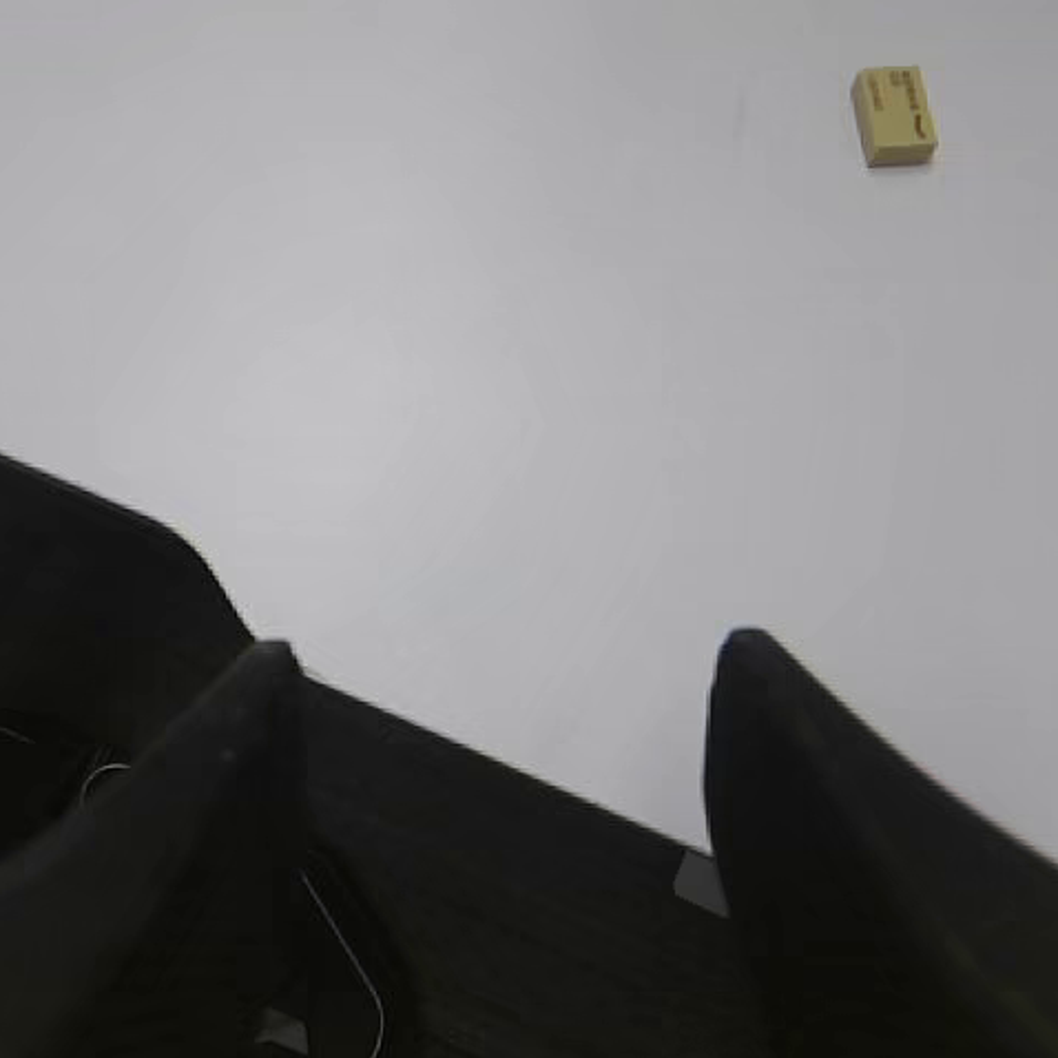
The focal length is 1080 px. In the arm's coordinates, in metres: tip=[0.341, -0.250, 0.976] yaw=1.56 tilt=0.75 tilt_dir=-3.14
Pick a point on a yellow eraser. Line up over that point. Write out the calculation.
Yellow eraser: at (890, 100)
Where the gripper would land: (509, 834)
Error right in the image ~ 0.128 m
Error up in the image ~ 0.222 m
Image right, in the arm's axes = (cos(yaw), sin(yaw)) = (cos(1.56), sin(1.56)) = (0.011, 1.000)
Image up, in the arm's axes = (-sin(yaw), cos(yaw)) = (-1.000, 0.011)
Move = error right * image right + error up * image up = 0.128 * (0.011, 1.000) + 0.222 * (-1.000, 0.011) = (-0.221, 0.130) m
New position = tip + move = (0.341, -0.250) + (-0.221, 0.130) = (0.120, -0.120) m
Distance to move = sqrt((-0.221)**2 + 0.130**2) = 0.256 m
Already lined up (within 0.02 m)? 0.256 >= 0.02, so no
